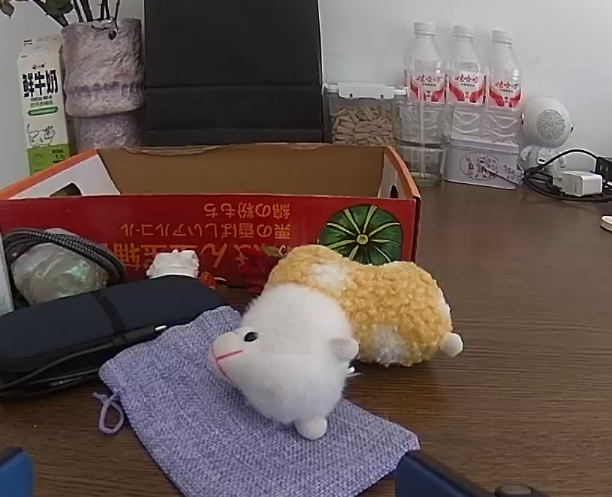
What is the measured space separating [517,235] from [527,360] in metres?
0.258

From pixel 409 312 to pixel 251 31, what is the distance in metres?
0.584

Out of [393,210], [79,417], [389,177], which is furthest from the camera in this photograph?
[389,177]

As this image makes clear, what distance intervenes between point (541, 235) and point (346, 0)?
1.613 ft

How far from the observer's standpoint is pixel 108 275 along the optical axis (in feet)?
1.196

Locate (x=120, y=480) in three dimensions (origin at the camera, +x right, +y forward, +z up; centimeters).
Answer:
(-7.8, 21.6, -9.9)

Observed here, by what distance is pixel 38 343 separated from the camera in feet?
0.891

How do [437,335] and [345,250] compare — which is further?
[345,250]

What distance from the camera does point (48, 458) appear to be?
0.733 feet

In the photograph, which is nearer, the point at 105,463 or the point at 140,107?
the point at 105,463

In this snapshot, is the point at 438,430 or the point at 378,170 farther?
the point at 378,170

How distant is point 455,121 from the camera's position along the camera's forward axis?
2.658ft

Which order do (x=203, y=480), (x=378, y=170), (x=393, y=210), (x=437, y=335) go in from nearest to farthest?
(x=203, y=480), (x=437, y=335), (x=393, y=210), (x=378, y=170)

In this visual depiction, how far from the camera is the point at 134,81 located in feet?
2.615

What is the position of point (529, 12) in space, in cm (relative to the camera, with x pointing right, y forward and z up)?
(37.2, 80.2, 38.8)

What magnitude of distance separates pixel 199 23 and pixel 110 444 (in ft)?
2.174

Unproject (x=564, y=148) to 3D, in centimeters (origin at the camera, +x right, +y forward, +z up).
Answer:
(42.5, 83.6, 17.2)

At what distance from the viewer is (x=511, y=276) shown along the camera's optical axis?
445 millimetres

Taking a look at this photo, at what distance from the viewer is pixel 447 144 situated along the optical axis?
752mm

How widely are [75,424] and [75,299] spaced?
0.299ft

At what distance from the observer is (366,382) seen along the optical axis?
0.293 m

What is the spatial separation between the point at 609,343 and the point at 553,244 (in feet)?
0.675

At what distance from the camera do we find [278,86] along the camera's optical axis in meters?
0.764
